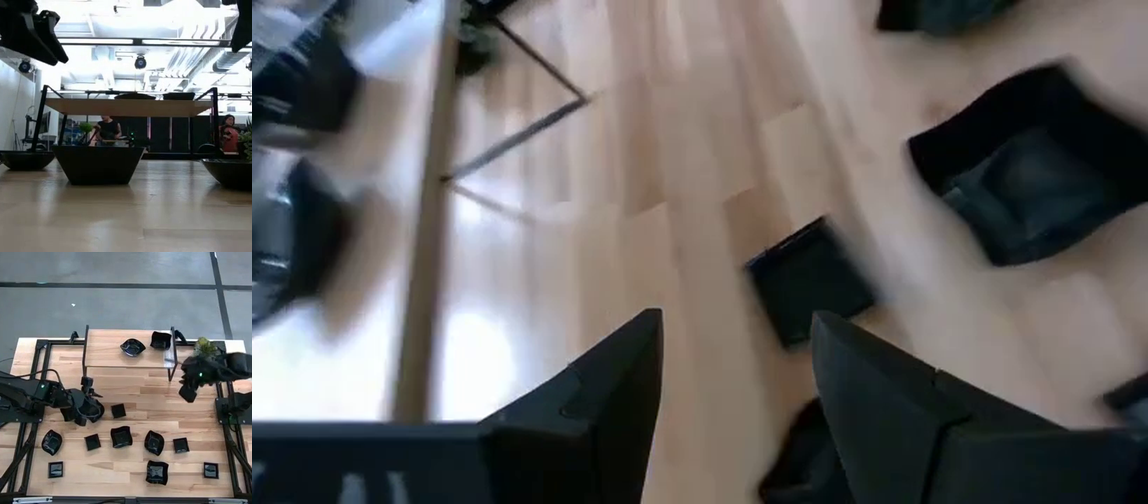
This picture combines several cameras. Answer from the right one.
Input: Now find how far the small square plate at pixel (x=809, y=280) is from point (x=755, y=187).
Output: 8.7 cm
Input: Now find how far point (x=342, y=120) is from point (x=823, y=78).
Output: 35.5 cm
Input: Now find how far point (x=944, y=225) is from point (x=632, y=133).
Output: 27.0 cm
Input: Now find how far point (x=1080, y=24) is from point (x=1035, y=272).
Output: 15.9 cm
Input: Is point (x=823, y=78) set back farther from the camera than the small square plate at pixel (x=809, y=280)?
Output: yes
